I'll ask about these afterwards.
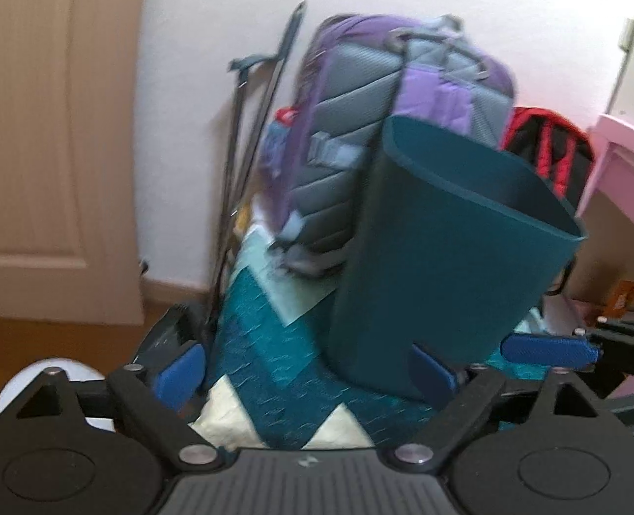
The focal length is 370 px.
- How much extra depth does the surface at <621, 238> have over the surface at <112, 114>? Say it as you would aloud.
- twenty-seven centimetres
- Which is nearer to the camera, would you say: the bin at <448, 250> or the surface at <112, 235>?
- the bin at <448, 250>
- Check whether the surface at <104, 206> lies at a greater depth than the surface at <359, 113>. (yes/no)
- yes
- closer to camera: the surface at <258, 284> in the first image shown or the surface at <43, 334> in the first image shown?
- the surface at <258, 284> in the first image shown
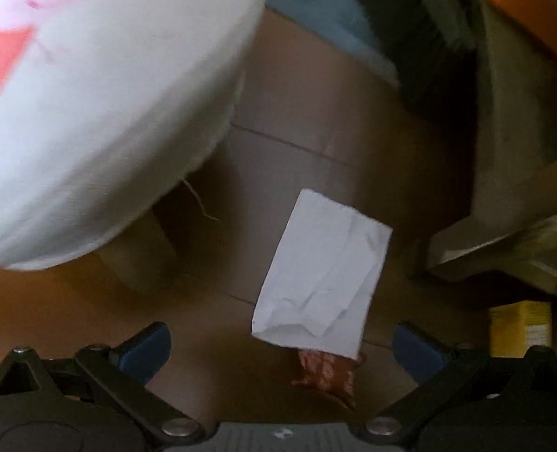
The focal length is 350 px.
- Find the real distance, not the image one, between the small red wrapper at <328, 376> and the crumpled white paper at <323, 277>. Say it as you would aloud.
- eight centimetres
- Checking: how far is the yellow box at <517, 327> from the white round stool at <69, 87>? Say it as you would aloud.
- thirty-four centimetres
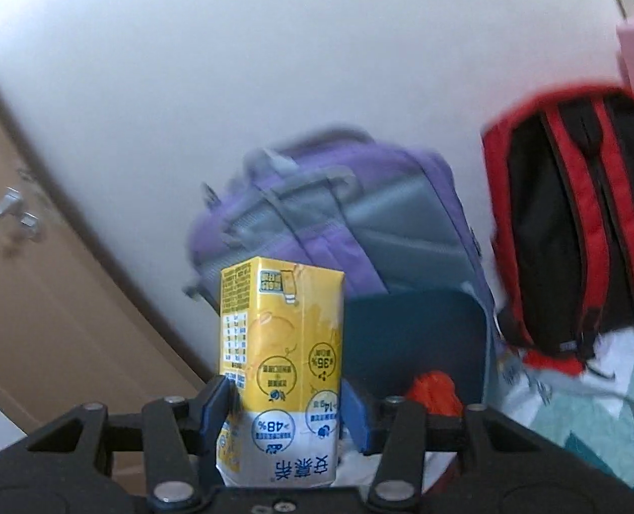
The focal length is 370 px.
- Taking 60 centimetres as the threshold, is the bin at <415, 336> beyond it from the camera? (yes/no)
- no
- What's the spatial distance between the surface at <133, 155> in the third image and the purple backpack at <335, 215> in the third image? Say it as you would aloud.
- forty-three centimetres
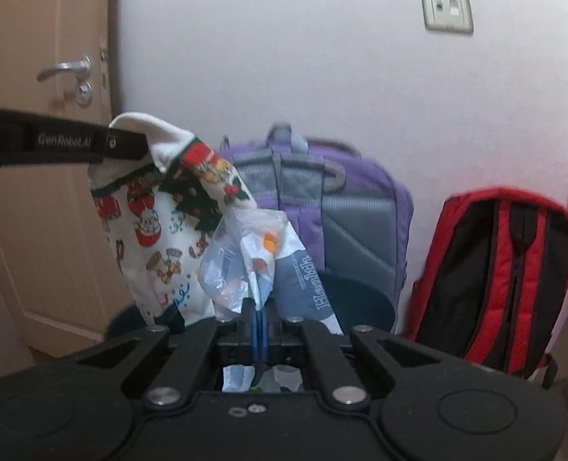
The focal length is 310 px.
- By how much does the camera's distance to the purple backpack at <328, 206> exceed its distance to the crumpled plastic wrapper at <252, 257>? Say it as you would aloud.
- twenty-one centimetres
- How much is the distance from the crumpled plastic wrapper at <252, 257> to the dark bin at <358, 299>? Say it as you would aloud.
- twenty-two centimetres
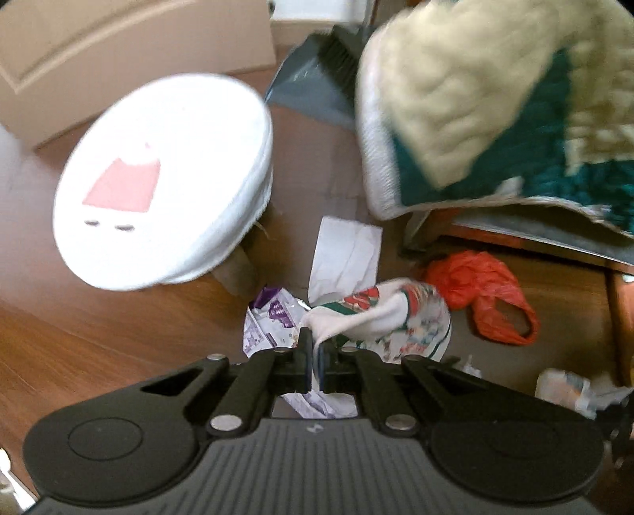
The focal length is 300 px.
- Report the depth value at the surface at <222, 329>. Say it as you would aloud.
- thirty-seven centimetres
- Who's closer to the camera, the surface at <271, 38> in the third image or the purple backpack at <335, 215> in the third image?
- the purple backpack at <335, 215> in the third image
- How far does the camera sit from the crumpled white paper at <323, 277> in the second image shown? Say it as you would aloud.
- twenty-eight centimetres
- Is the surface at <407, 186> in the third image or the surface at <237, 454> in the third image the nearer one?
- the surface at <237, 454> in the third image
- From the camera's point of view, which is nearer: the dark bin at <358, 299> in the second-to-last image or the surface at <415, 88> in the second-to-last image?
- the dark bin at <358, 299> in the second-to-last image
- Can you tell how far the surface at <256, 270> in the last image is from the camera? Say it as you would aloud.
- forty centimetres
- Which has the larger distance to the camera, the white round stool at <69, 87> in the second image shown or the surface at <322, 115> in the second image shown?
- the surface at <322, 115> in the second image shown
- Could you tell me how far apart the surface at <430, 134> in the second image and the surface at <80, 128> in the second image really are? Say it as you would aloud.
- thirty-four centimetres
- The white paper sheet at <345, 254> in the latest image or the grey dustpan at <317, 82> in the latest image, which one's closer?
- the white paper sheet
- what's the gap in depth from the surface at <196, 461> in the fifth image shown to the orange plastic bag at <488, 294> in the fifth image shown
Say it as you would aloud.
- thirty-one centimetres
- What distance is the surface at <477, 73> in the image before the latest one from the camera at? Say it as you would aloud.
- thirty-nine centimetres
